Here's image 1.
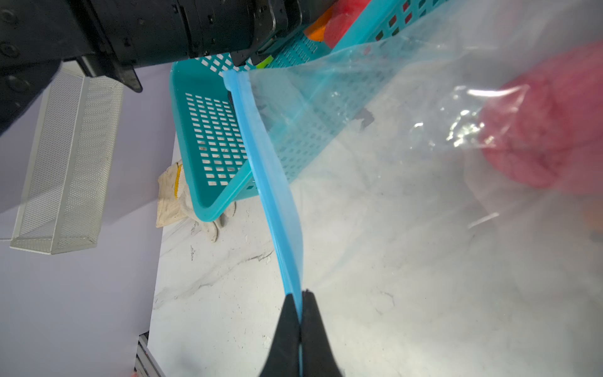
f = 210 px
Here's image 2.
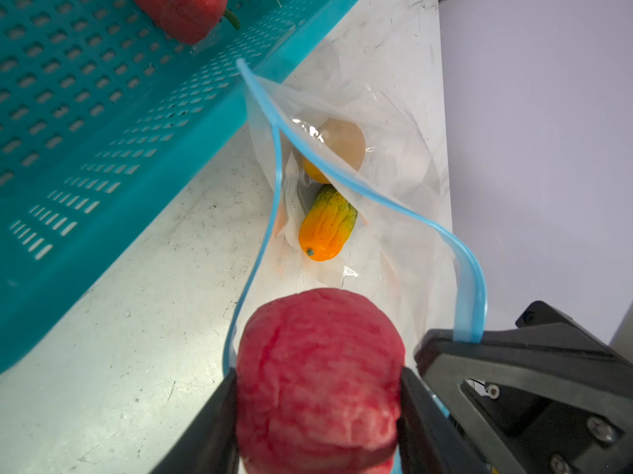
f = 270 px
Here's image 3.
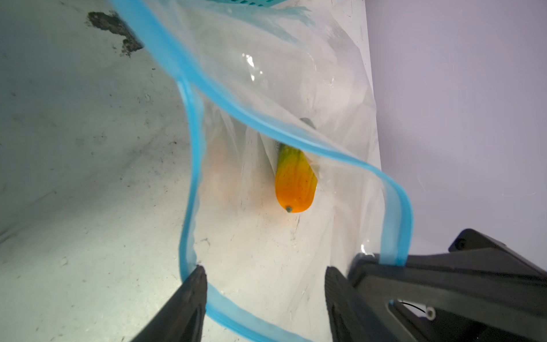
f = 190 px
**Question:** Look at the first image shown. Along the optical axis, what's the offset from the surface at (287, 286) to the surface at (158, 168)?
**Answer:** By about 0.497 m.

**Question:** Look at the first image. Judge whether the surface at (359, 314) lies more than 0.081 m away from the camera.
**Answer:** Yep.

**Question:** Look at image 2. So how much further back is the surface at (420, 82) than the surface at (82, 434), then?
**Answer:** Around 0.324 m, I think.

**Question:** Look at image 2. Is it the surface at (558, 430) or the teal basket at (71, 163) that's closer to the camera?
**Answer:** It looks like the surface at (558, 430) is nearer.

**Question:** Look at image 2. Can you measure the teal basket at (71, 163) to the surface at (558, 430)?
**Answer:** It comes to 0.279 m.

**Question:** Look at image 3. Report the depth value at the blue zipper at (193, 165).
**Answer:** The depth is 0.170 m.

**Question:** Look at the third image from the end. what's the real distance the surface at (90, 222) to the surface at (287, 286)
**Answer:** Looks like 0.480 m.

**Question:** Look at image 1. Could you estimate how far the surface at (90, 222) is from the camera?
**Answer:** That's 0.383 m.

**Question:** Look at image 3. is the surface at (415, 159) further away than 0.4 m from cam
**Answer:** Yep.

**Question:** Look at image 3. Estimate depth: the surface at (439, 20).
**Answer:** I'd say 0.481 m.

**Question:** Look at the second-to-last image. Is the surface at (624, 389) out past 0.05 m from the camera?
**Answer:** Yep.

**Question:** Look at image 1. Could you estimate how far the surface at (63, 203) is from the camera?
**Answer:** 0.338 m.

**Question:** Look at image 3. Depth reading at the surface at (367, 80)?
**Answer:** 0.524 m.

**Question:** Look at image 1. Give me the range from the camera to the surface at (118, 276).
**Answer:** Somewhere near 0.516 m.

